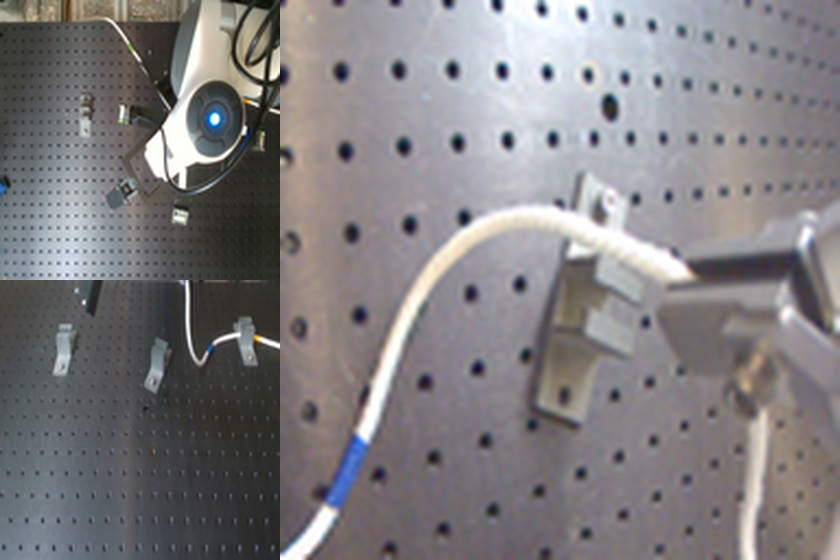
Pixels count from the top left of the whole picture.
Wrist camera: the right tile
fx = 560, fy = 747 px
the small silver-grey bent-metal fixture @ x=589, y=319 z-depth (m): 0.237
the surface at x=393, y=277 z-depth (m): 0.219
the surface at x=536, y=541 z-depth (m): 0.253
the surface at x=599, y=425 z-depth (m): 0.275
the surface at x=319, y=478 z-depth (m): 0.199
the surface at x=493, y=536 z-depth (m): 0.241
